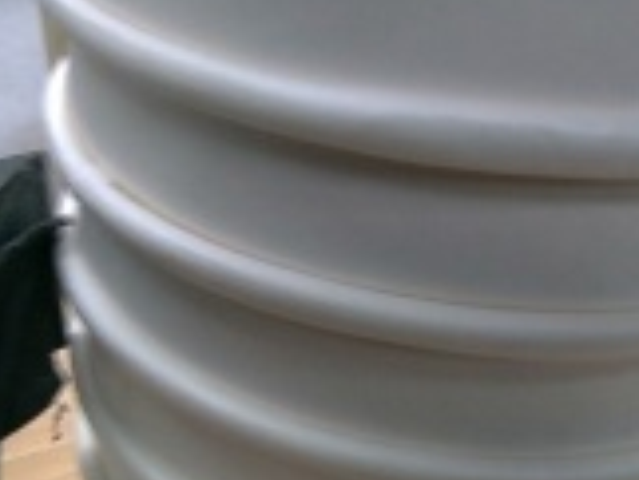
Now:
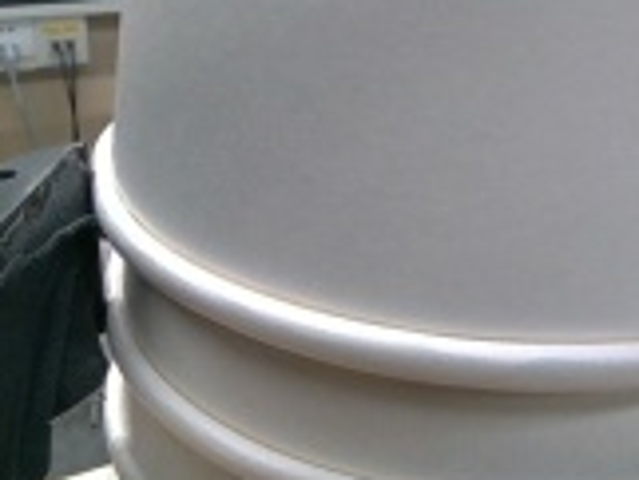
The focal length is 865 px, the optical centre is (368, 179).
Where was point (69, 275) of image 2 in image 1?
on the gripper
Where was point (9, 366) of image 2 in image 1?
on the gripper
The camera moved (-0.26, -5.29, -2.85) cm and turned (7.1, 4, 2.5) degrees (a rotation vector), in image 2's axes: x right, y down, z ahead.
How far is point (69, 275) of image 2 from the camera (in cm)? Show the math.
In image 1: it moves with the camera, so can't triangulate
Estimated depth ≈ 8.8 cm
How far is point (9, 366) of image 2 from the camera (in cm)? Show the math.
In image 1: it moves with the camera, so can't triangulate
Estimated depth ≈ 7.7 cm
